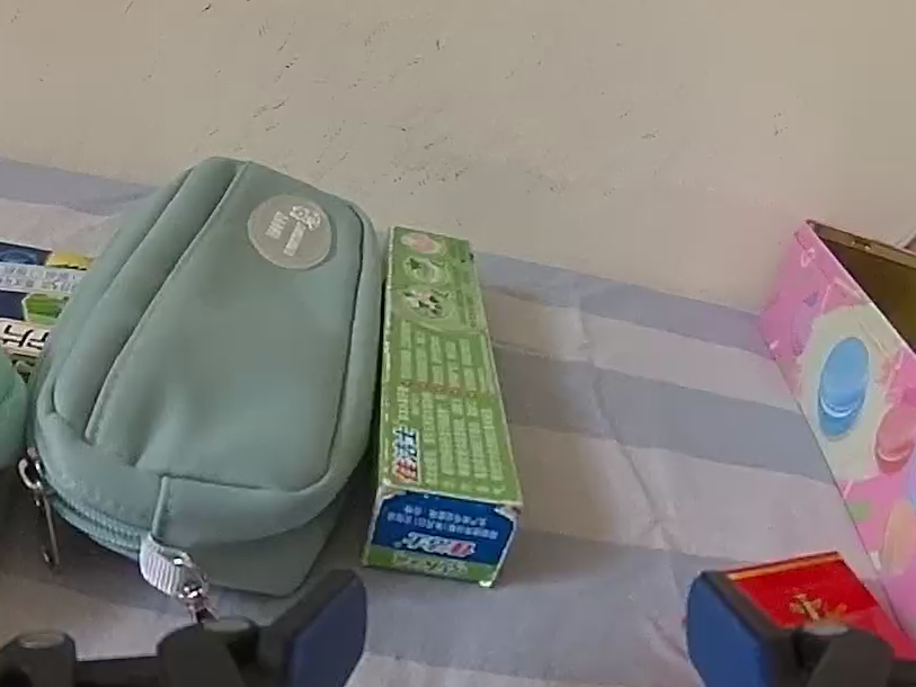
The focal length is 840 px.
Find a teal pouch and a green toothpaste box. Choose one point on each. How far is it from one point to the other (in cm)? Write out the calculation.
Teal pouch: pixel (203, 386), depth ≈ 21.5 cm
Green toothpaste box: pixel (446, 483), depth ≈ 23.1 cm
Gap in the image plane ≈ 7.0 cm
Depth gap = 23.1 - 21.5 = 1.6 cm
Total distance = sqrt(gap in the image plane^2 + depth gap^2) = sqrt(7.0^2 + 1.6^2) = 7.2 cm
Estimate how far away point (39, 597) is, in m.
0.191
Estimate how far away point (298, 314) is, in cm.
27.6
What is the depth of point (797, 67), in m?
0.440
